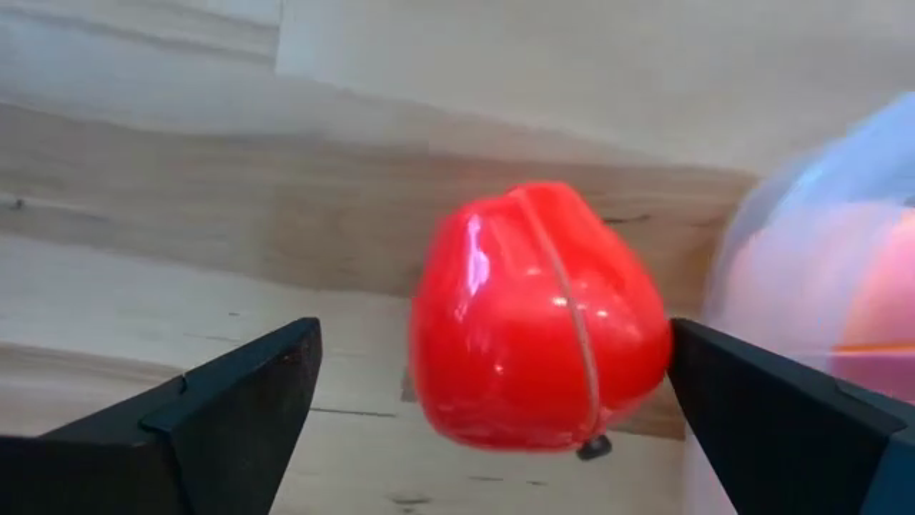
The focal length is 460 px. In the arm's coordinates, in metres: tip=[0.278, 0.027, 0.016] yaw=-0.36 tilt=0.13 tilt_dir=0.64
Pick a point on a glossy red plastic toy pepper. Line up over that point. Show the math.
Glossy red plastic toy pepper: pixel (539, 322)
Going straight down, the gripper lands at: (503, 343)
Offset right in the picture ≈ 0.003 m
Offset up in the picture ≈ 0.013 m
Picture right, in the arm's axes = (cos(yaw), sin(yaw)) = (cos(-0.36), sin(-0.36)) = (0.936, -0.352)
Picture up, in the arm's axes = (-sin(yaw), cos(yaw)) = (0.352, 0.936)
Move = offset right * picture right + offset up * picture up = 0.003 * (0.936, -0.352) + 0.013 * (0.352, 0.936) = (0.007, 0.011) m
Goal = tip + move = (0.278, 0.027) + (0.007, 0.011) = (0.285, 0.038) m
Distance to move = sqrt(0.007^2 + 0.011^2) = 0.013 m
Lined up to begin with (within 0.02 m)? 0.013 < 0.02, so yes
